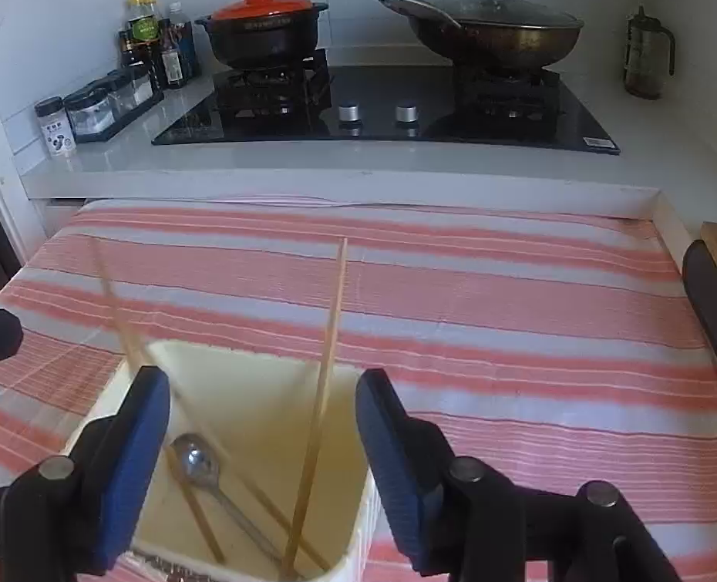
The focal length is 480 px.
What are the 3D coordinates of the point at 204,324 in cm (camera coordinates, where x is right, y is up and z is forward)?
(-15.2, -3.5, 45.5)

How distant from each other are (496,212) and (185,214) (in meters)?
0.419

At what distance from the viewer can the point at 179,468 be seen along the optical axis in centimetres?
31.8

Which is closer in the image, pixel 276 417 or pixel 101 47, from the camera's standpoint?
pixel 276 417

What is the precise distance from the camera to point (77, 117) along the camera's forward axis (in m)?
0.709

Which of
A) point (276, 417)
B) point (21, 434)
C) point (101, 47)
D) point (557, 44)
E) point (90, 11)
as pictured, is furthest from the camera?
point (101, 47)

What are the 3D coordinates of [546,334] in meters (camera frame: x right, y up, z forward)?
(0.182, -0.043, 0.430)

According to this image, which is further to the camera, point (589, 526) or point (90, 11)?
point (90, 11)

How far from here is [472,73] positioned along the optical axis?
2.341 ft

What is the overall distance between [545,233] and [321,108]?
0.436 m

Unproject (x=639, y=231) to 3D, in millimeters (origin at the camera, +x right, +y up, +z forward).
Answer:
(381, 68, 549)

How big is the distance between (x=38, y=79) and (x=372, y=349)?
781 mm

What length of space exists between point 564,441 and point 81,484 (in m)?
0.354

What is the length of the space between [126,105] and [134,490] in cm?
93.7

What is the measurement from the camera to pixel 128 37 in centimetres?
87.1

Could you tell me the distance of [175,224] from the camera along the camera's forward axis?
0.601m

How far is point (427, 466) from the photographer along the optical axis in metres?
0.092

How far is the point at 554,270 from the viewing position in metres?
0.501

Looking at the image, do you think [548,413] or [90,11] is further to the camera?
[90,11]

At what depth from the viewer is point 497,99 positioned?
2.338 ft

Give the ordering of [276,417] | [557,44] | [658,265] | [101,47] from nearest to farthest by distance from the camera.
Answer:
[276,417], [658,265], [557,44], [101,47]

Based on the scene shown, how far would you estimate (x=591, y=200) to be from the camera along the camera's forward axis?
559mm

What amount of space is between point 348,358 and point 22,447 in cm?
31.0
